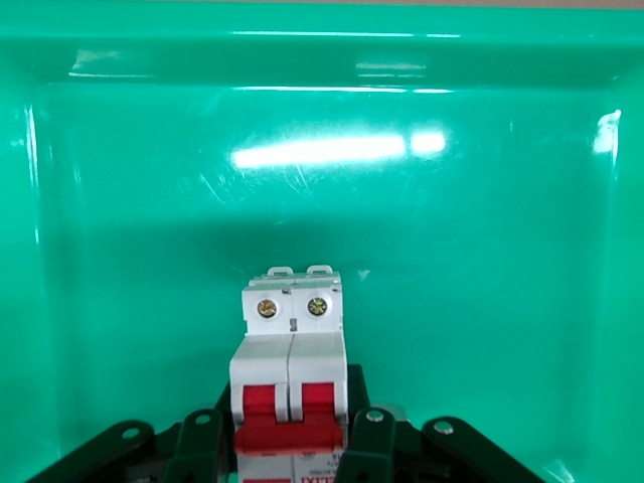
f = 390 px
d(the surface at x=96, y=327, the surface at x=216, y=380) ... 0.064 metres
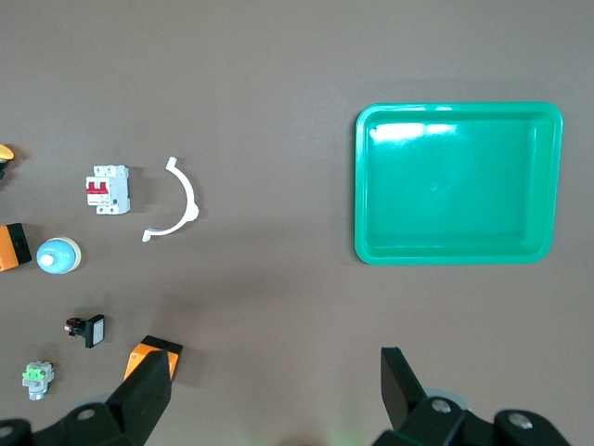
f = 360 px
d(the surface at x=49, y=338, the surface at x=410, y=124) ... 0.752 metres
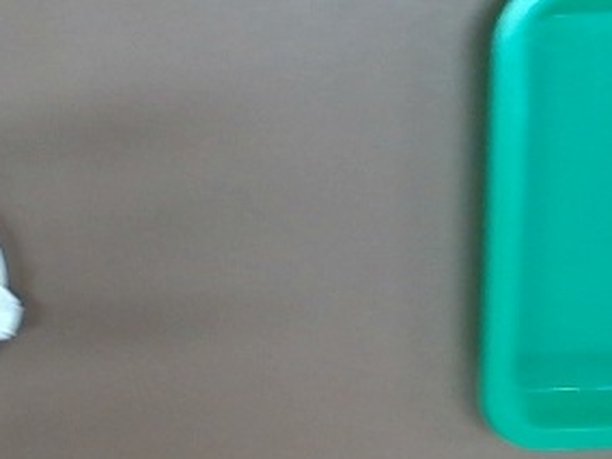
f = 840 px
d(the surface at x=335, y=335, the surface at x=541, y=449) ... 0.135 metres
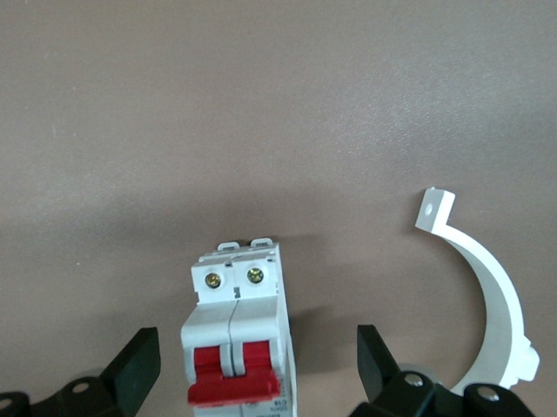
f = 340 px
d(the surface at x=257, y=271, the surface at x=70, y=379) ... 0.143 metres
